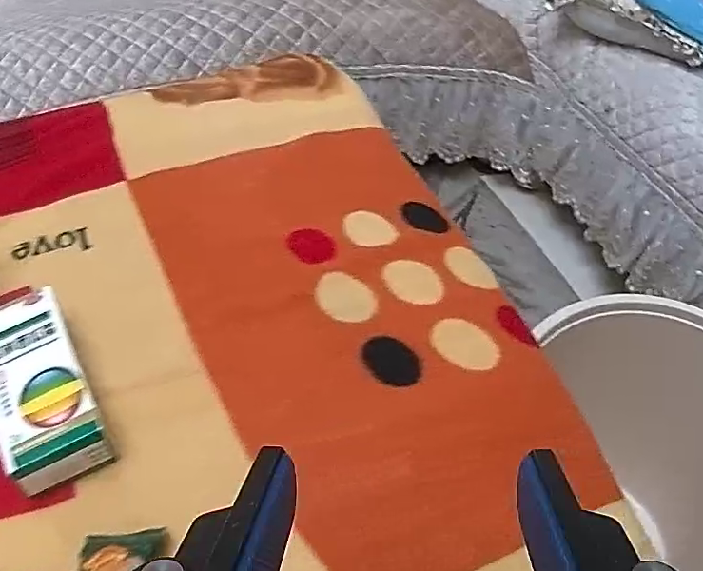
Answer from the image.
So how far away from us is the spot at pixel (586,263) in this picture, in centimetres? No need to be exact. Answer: around 107 cm
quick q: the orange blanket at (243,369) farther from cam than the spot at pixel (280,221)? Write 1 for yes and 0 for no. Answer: 0
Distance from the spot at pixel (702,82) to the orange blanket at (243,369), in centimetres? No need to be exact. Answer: around 93 cm
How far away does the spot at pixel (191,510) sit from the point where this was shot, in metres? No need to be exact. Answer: around 0.24 m
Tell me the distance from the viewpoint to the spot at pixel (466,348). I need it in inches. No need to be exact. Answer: around 12 in
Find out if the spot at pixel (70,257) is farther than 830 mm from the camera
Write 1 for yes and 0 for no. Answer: 0
